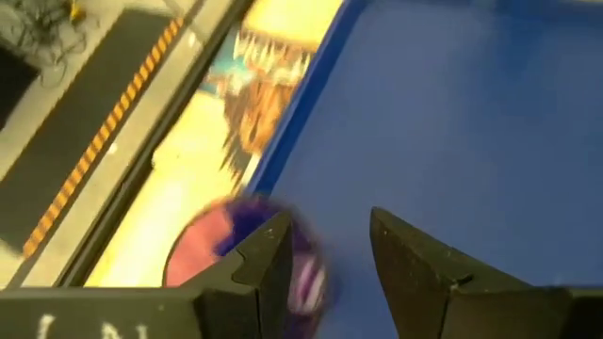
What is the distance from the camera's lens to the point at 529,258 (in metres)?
0.258

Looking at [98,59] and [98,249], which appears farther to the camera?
[98,59]

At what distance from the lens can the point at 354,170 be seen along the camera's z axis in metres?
0.328

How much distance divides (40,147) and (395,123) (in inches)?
84.52

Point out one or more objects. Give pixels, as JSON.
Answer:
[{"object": "cup", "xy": [199, 247]}]

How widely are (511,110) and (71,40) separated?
2.693 metres

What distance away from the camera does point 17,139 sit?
187.8cm

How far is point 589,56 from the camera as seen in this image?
1.030 feet

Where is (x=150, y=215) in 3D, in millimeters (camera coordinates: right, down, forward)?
(-184, 51, 364)

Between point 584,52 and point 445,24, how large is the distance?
0.143 meters

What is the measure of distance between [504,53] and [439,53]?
6.8cm

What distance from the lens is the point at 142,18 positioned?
1.941 meters

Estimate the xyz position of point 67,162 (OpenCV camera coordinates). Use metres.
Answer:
(-1.291, -0.056, 1.648)

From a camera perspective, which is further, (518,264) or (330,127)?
(330,127)

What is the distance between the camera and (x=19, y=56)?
192.8 cm

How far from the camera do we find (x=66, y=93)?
1.863m

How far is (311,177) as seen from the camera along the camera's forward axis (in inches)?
13.21

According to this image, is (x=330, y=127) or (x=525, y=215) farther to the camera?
(x=330, y=127)
